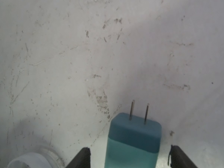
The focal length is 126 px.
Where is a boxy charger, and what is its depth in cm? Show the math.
Position in the image: (132, 155)
Edges: (107, 140), (159, 151)
Size in the image = sqrt((159 - 107)**2 + (151 - 140)**2) = 53 px
True size ~ 4.1 cm
Depth = focal length * true size / size in the image = 126 * 4.1 / 53 = 9.7 cm
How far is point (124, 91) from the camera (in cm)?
12.4
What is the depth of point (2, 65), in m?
0.165
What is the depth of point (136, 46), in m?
0.121
